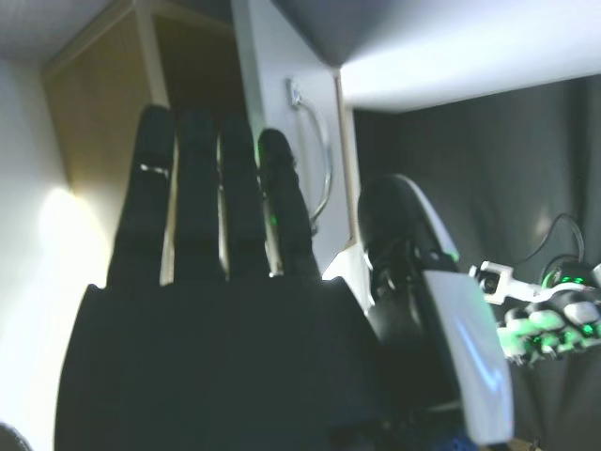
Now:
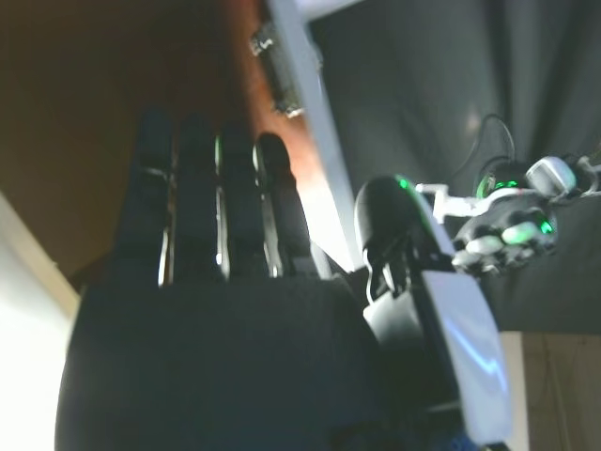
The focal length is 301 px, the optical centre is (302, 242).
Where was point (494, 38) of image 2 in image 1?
[575, 147]
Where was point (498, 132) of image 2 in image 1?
[569, 231]
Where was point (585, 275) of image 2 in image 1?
out of view
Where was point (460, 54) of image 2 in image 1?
[539, 154]
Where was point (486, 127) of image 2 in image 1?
[557, 225]
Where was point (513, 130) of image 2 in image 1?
[584, 232]
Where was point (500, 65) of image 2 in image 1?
[578, 171]
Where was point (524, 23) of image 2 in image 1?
out of view
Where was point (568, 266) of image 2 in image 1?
out of view
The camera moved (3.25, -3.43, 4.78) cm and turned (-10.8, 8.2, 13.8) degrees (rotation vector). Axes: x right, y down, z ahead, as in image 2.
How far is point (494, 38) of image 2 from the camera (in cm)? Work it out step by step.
In image 1: (575, 147)
Lens distortion: too large to triangulate
Estimated depth ≈ 65.0 cm
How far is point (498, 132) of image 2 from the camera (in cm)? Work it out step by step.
In image 1: (569, 231)
Lens distortion: too large to triangulate
Estimated depth ≈ 71.1 cm
